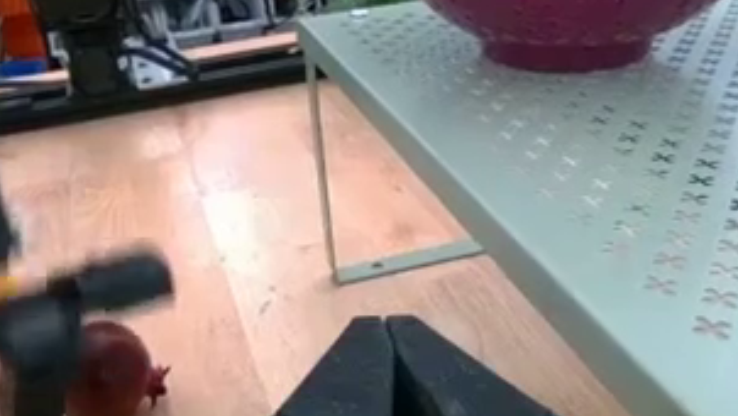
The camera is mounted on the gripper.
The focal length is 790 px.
Pixel (x=279, y=233) is how far from the camera?
51.5 cm
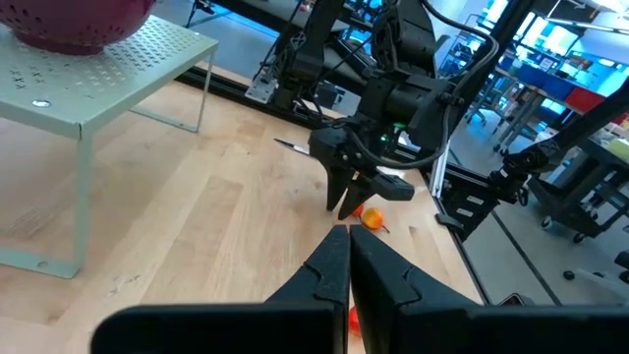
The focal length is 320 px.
Pixel (x=577, y=179) is how far from the camera?
314.7 cm
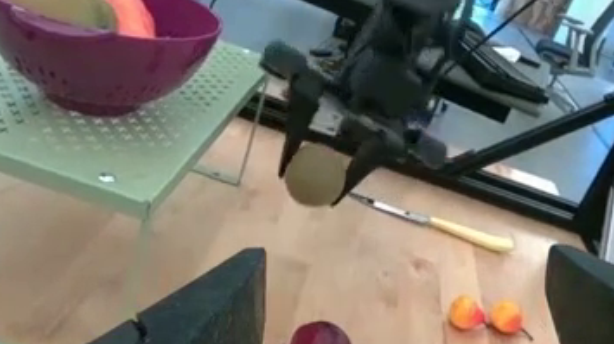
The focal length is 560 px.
Pixel (x=37, y=273) is how far from the camera?
45.0 cm
